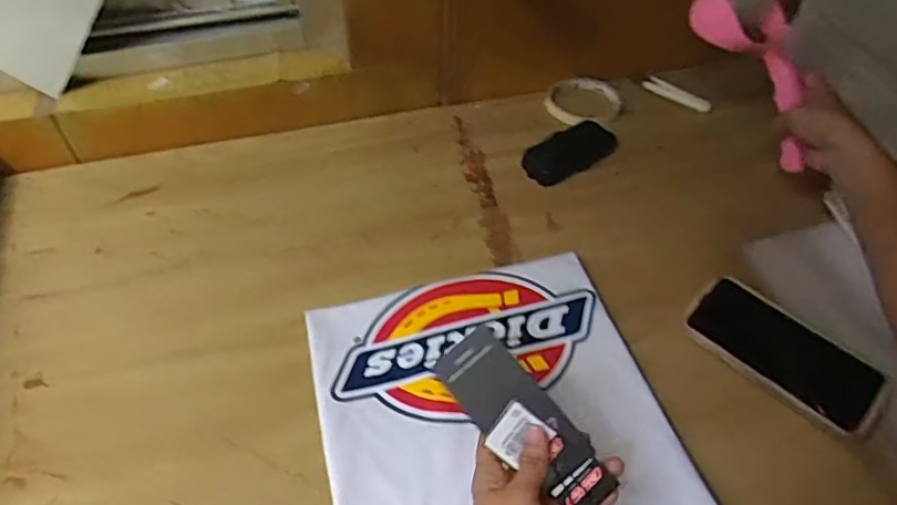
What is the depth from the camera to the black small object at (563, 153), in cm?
68.3
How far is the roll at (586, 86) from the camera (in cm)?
74.2
